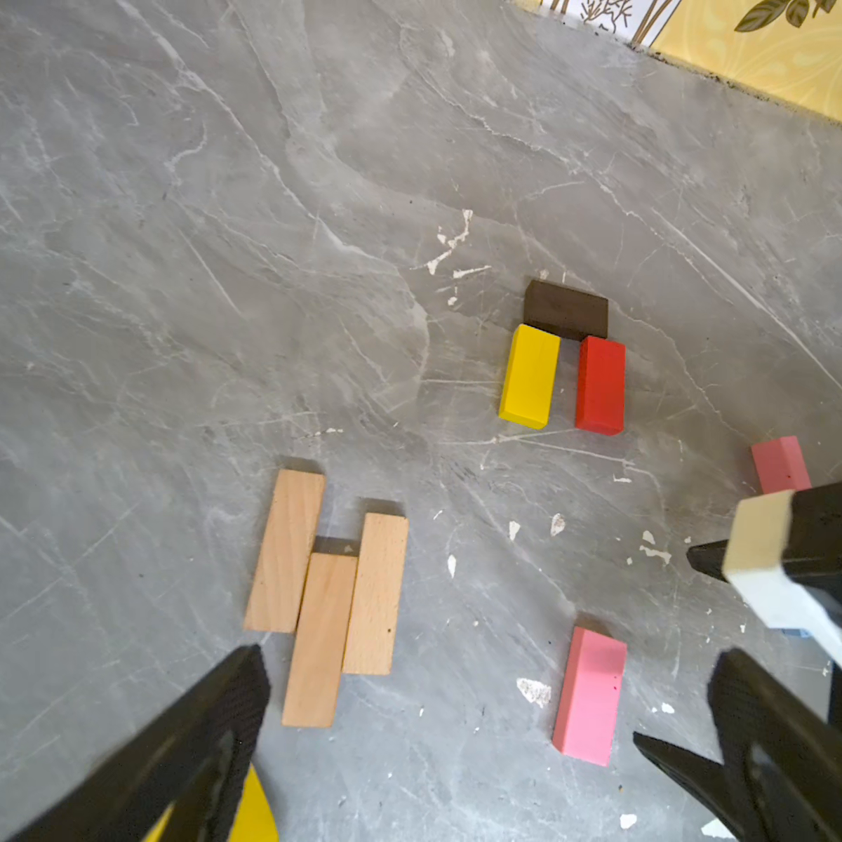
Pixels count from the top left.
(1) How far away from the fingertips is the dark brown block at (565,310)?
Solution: Roughly 0.268 m.
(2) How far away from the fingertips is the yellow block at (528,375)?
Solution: Roughly 0.226 m.
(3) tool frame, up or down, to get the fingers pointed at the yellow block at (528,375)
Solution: Down.
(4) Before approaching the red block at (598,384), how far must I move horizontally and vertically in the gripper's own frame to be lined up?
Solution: Right: 0.080 m and down: 0.044 m.
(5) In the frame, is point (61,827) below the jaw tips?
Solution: Yes.
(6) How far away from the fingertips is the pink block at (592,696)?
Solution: Roughly 0.206 m.
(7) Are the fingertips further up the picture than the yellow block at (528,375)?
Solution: No.
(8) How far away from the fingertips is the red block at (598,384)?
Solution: Roughly 0.248 m.
